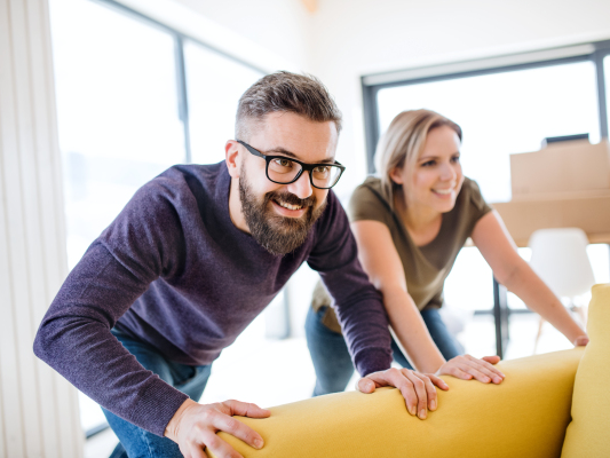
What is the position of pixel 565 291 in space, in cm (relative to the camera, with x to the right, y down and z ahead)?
(156, 37, 276)

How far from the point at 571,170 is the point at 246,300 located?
7.80 ft

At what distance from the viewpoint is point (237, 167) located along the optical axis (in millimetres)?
1125

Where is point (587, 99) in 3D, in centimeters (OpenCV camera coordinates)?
(236, -108, 386)

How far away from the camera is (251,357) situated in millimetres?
3671

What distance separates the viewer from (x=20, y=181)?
1.73 meters

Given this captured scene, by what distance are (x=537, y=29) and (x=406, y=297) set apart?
3273mm

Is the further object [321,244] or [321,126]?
[321,244]

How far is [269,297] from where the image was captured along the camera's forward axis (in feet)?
4.31

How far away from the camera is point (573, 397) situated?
0.93 meters

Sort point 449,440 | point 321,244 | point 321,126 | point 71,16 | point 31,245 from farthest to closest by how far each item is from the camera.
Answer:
point 71,16 > point 31,245 > point 321,244 > point 321,126 > point 449,440

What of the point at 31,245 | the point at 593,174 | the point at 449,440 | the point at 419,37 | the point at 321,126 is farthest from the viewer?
the point at 419,37

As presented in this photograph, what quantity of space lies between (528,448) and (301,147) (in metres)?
0.76

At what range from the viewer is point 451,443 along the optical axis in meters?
0.87

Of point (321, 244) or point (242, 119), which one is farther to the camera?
point (321, 244)

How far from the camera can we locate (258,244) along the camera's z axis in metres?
1.17

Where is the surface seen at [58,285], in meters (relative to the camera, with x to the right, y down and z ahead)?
(-0.96, 0.22, 1.85)

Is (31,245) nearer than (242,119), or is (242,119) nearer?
(242,119)

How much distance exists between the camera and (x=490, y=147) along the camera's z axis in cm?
414

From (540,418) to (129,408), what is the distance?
79 cm

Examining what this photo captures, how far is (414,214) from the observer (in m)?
1.58

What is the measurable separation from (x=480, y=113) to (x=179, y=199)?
3.75m

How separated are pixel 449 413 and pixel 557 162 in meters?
2.38
